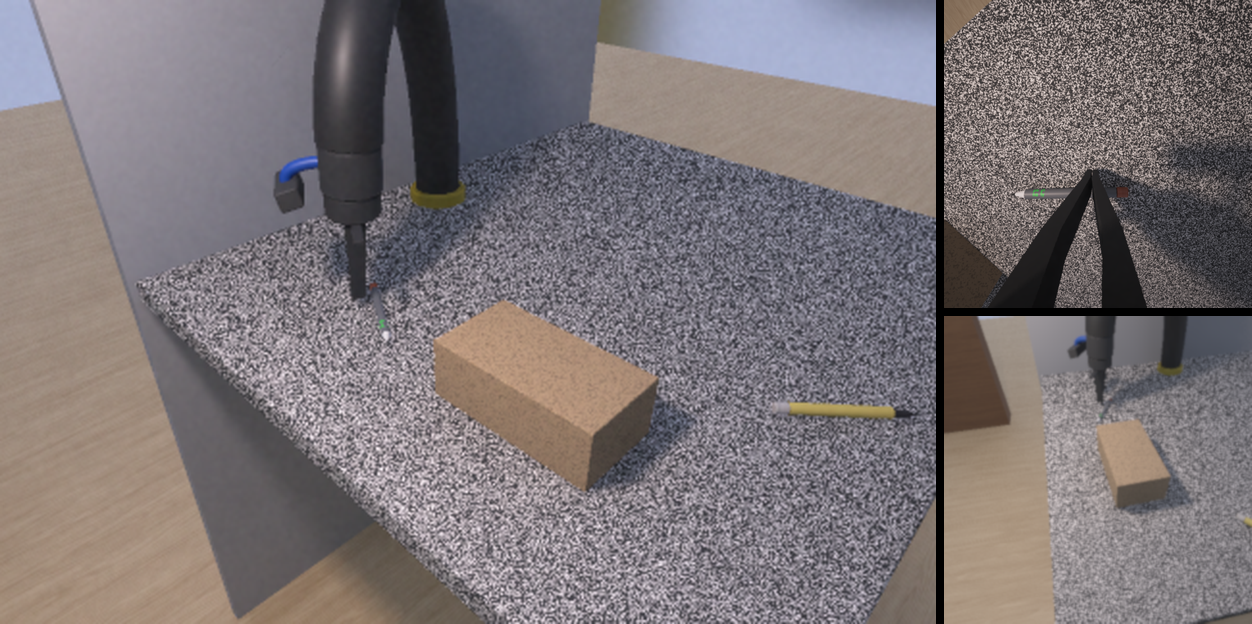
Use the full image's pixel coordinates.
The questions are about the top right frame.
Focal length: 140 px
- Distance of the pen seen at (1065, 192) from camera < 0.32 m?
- Yes
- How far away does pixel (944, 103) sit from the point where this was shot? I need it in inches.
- I'd say 5.4 in.
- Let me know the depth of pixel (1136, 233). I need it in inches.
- Estimated at 6.8 in.
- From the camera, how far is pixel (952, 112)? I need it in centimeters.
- Roughly 14.0 cm.
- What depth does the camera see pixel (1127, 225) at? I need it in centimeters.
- 17.1 cm.
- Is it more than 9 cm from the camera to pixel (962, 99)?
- Yes
